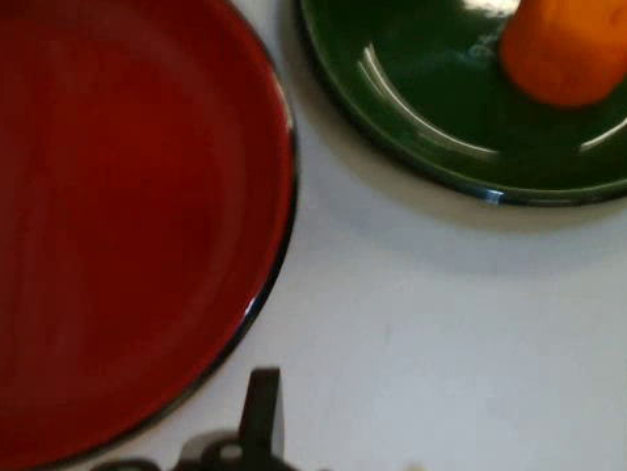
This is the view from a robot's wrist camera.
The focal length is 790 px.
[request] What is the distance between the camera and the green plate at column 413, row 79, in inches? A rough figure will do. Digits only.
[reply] 15
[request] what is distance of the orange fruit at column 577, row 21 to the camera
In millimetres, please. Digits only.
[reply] 351
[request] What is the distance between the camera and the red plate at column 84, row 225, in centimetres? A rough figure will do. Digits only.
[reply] 36
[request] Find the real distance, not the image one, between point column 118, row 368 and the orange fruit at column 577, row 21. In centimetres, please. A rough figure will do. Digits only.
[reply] 25
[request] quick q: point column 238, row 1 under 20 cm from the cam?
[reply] No
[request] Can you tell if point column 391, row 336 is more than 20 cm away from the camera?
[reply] Yes
